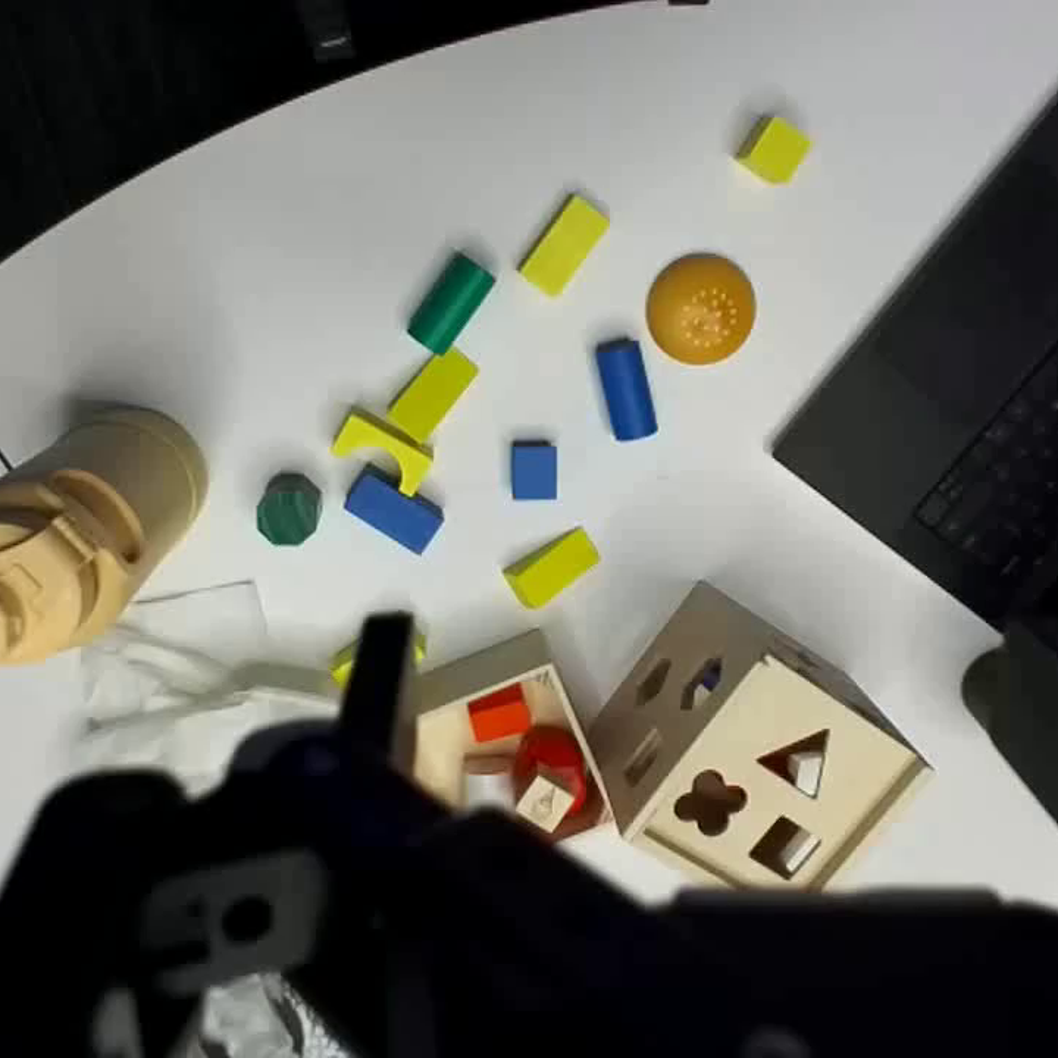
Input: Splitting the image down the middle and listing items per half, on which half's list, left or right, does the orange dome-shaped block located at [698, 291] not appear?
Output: left
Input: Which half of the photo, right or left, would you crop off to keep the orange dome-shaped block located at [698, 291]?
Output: left
